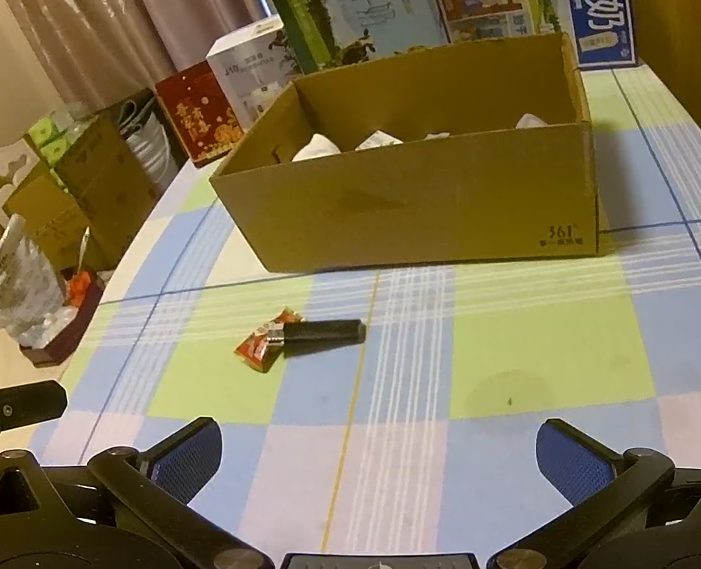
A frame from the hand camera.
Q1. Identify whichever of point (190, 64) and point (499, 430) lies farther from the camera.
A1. Point (190, 64)

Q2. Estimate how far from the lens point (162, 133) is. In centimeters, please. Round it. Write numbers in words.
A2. One hundred sixty-four centimetres

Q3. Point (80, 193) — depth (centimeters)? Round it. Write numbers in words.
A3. One hundred eighteen centimetres

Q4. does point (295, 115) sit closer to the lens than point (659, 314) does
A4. No

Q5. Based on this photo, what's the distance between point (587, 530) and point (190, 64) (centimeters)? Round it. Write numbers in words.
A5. One hundred eighty-four centimetres

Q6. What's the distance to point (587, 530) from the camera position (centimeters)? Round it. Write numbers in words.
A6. Six centimetres

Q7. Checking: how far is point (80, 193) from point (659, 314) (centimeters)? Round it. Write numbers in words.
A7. One hundred thirty-five centimetres

